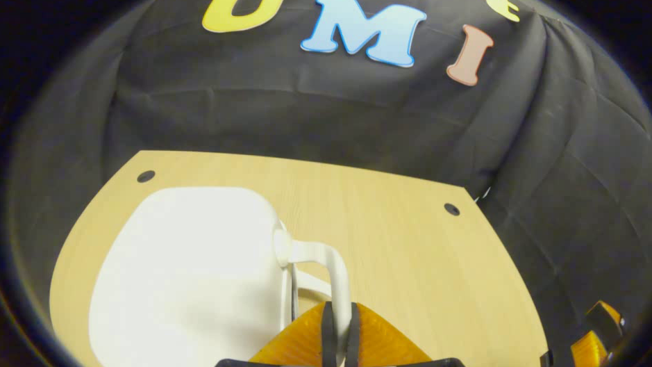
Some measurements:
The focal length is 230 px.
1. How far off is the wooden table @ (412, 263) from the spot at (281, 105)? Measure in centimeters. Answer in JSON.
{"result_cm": 70.4}
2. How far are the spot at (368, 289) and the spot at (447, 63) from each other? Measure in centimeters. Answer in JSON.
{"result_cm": 84.2}
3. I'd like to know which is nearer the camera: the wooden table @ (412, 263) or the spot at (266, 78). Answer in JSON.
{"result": "wooden table @ (412, 263)"}
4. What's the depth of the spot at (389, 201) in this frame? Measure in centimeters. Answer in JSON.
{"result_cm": 59.9}
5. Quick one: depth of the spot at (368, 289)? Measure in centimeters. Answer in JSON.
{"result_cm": 35.8}
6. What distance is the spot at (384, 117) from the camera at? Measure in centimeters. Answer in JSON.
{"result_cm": 75.3}
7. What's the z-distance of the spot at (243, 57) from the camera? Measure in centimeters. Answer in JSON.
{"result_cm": 62.9}
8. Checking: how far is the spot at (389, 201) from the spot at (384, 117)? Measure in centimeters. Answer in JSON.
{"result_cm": 36.7}
